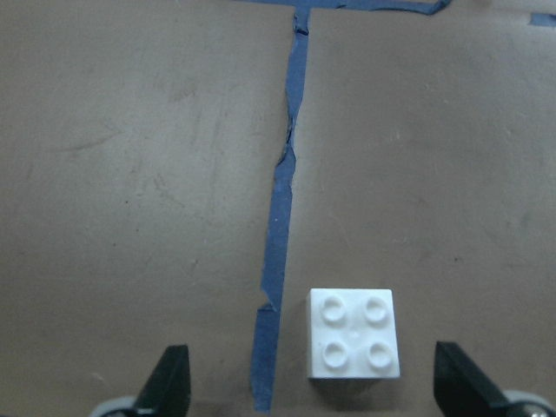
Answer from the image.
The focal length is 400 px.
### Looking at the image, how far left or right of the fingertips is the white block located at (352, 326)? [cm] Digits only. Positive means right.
+1.5

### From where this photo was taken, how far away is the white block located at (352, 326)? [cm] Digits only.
14.9

